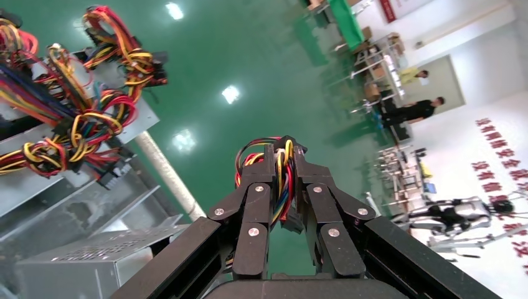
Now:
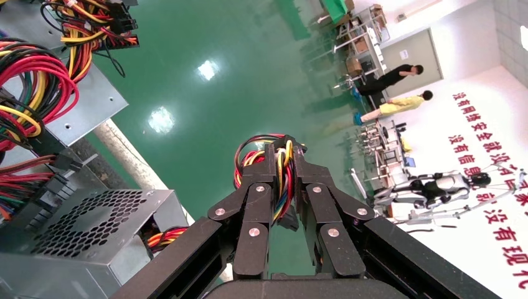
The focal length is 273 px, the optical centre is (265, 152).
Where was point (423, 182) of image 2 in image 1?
[442, 208]
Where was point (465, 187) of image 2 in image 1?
[486, 215]
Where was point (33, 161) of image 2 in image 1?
[109, 150]
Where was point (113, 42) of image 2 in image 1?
[153, 82]
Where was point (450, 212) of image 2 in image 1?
[472, 240]
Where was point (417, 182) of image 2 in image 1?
[435, 207]
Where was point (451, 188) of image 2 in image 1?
[471, 215]
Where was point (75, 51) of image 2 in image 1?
[132, 89]
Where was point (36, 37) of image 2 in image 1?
[111, 81]
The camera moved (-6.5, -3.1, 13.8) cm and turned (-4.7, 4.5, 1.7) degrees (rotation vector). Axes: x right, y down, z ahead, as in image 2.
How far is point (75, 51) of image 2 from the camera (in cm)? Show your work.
Match in image 1: (132, 89)
Lens distortion: small
Corrected for the turn = (132, 89) rotated by (4.7, -4.5, -1.7) degrees = (99, 66)
Shift in x = 99 - 75 = 24 px
Pixels from centre = 99 - 265 = -166 px
Depth = (focal length · move right - pixels from centre · move ahead) / shift = (273 · (-6.5) - (-166) · 13.8) / 24 = (-1774.5 - (-2290.8)) / 24 = 516.3 / 24 = 21.5 cm
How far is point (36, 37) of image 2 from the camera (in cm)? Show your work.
Match in image 1: (111, 81)
Lens distortion: small
Corrected for the turn = (111, 81) rotated by (4.7, -4.5, -1.7) degrees = (74, 58)
Shift in x = 74 - 36 = 38 px
Pixels from centre = 74 - 265 = -191 px
Depth = (focal length · move right - pixels from centre · move ahead) / shift = (273 · (-6.5) - (-191) · 13.8) / 38 = (-1774.5 - (-2635.8)) / 38 = 861.3 / 38 = 22.7 cm
